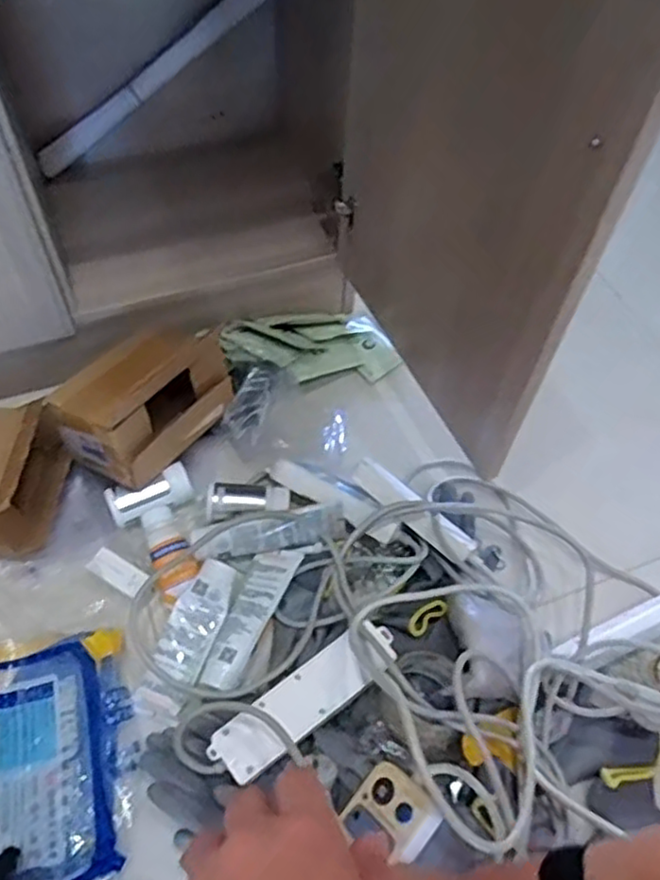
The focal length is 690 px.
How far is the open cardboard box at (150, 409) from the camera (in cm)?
82.2
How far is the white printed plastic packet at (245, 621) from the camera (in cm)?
74.2
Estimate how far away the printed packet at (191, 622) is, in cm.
74.1
